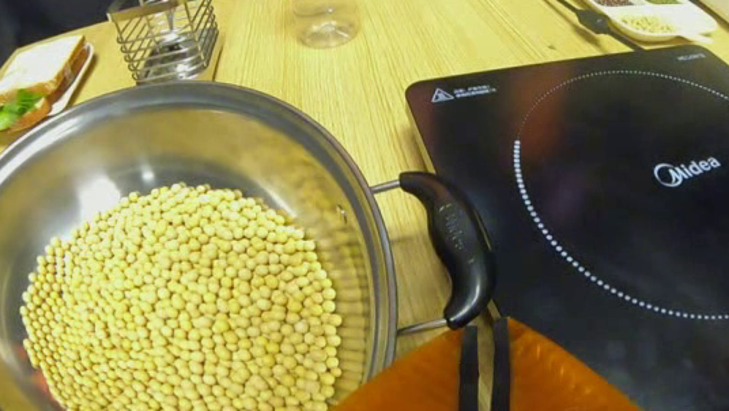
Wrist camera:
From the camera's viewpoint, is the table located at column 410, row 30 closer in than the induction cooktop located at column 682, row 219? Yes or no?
no

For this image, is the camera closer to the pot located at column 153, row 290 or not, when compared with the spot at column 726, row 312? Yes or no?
no

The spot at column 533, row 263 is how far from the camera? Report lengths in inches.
6.9 in

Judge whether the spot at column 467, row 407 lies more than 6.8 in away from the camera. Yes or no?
no

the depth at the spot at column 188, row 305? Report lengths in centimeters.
21.7 cm

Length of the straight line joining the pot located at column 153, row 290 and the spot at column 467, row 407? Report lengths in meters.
0.187 m

